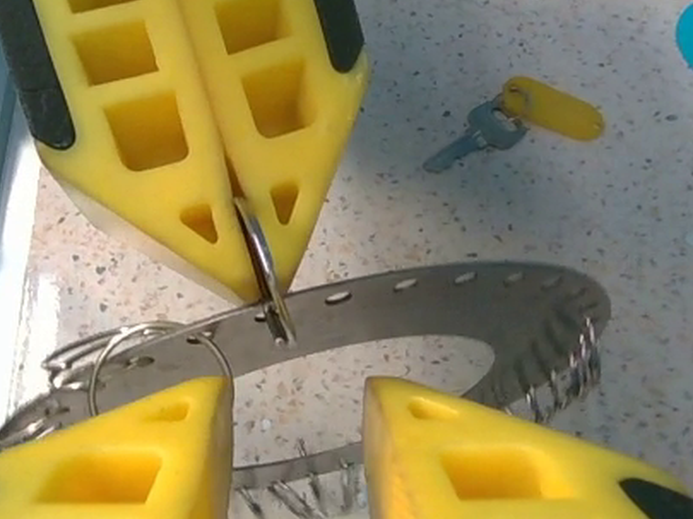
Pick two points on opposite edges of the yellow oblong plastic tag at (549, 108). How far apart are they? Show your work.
Real span ≈ 4.8 cm
Edge pixels: (504, 89), (601, 131)
Apparent span = √((601 − 504)² + (131 − 89)²) = 106 px
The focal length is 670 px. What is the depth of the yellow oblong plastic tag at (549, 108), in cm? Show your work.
Depth = focal length × real span ÷ apparent span = 670 × 4.8 ÷ 106 = 30.3 cm
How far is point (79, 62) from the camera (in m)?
0.095
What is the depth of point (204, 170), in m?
0.097
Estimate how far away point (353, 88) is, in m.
0.104
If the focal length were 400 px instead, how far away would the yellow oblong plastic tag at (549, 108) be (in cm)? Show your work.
Depth = focal length × real span ÷ apparent span = 400 × 4.8 ÷ 106 = 18.1 cm
